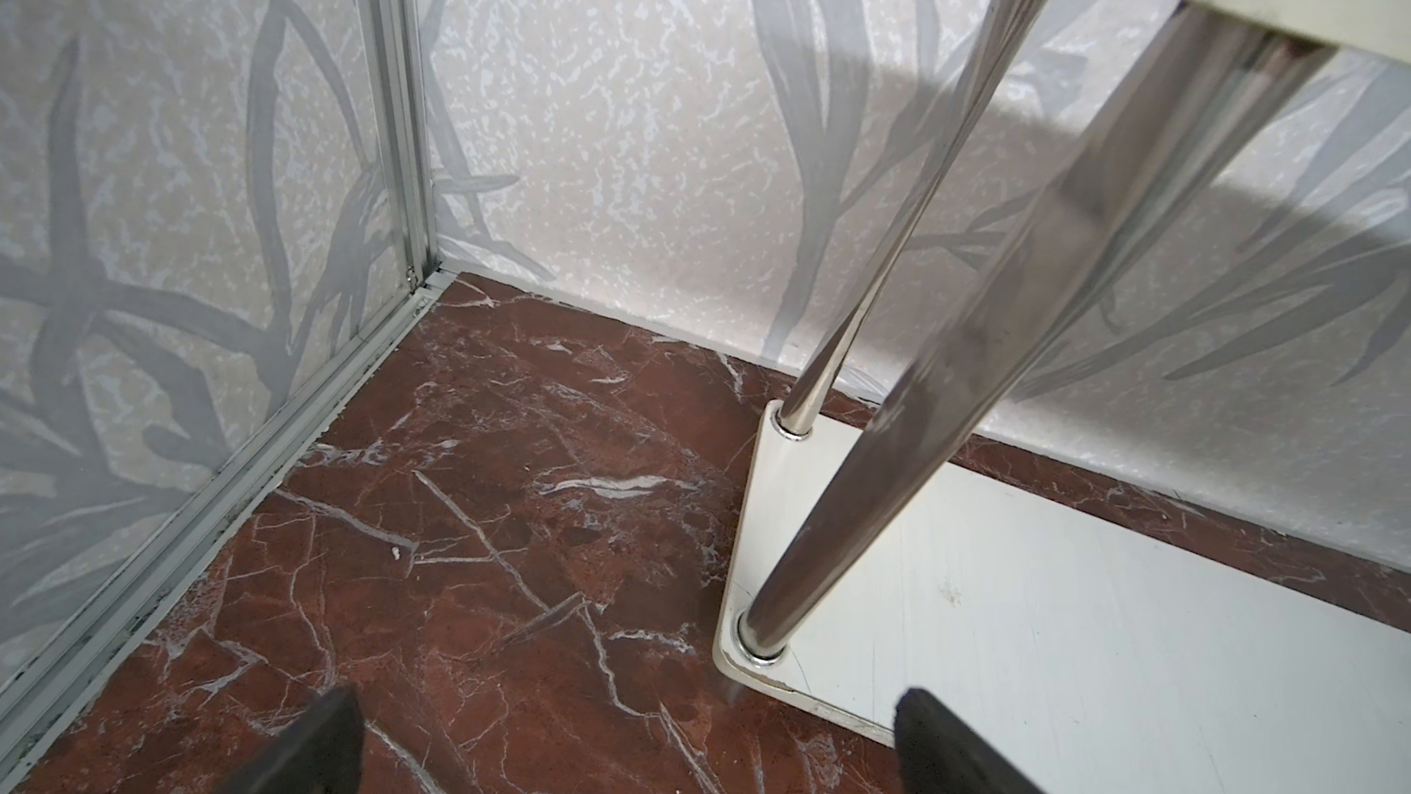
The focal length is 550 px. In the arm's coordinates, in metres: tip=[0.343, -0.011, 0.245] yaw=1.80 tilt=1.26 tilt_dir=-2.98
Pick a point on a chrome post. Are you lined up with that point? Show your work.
Chrome post: pixel (1216, 73)
Going straight down, the gripper lands: below the image
Gap right in the image: about 0.086 m
Gap up in the image: about 0.072 m
Image right, in the arm's axes = (cos(yaw), sin(yaw)) = (cos(1.80), sin(1.80)) = (-0.227, 0.974)
Image up, in the arm's axes = (-sin(yaw), cos(yaw)) = (-0.974, -0.227)
Move = gap right * image right + gap up * image up = 0.086 * (-0.227, 0.974) + 0.072 * (-0.974, -0.227) = (-0.090, 0.067) m
Goal = tip + move = (0.343, -0.011) + (-0.090, 0.067) = (0.253, 0.056) m
Length of the move = sqrt((-0.090)^2 + 0.067^2) = 0.112 m
Lined up (within 0.02 m)? 0.112 >= 0.02, so no
